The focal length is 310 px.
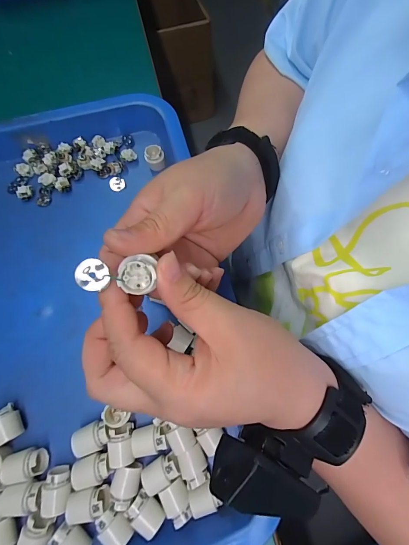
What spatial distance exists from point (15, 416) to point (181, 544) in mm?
163

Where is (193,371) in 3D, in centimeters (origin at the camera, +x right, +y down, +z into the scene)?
(-0.2, 4.4, 15.4)

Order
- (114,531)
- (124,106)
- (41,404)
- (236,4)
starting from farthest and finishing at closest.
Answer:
(236,4) → (124,106) → (41,404) → (114,531)

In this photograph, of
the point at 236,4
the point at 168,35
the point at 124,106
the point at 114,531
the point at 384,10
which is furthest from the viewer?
the point at 236,4

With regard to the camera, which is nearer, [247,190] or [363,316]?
[363,316]

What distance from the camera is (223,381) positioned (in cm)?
15.4

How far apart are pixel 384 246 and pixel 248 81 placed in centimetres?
21.3

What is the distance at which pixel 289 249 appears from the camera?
219 millimetres

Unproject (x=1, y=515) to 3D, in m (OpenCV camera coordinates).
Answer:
(-0.144, 0.173, 0.278)

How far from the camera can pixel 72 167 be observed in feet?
1.18

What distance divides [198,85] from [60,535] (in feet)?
4.00

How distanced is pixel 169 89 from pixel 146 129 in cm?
84.4

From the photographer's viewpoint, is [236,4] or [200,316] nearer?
[200,316]

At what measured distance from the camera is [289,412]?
0.549 ft

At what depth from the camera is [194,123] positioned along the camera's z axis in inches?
48.63

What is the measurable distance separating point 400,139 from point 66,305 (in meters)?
0.31

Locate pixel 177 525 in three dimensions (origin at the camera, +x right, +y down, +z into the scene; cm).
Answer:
(-1.4, 18.4, 26.4)

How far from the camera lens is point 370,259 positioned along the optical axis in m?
0.18

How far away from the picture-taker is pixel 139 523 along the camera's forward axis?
0.879 feet

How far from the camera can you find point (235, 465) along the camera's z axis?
0.18 metres

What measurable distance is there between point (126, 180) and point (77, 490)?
0.28 metres

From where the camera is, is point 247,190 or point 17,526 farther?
point 17,526

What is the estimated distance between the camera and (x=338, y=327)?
0.18 meters
